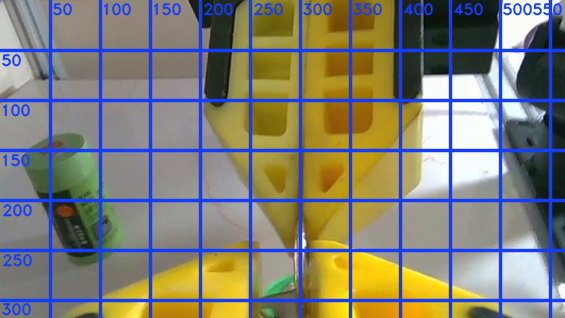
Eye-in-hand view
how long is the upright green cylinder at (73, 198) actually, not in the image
The span of the upright green cylinder at (73, 198) along its longest direction is 115 millimetres.

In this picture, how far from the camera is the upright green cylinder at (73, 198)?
The distance from the camera to the upright green cylinder at (73, 198) comes out to 360 millimetres.

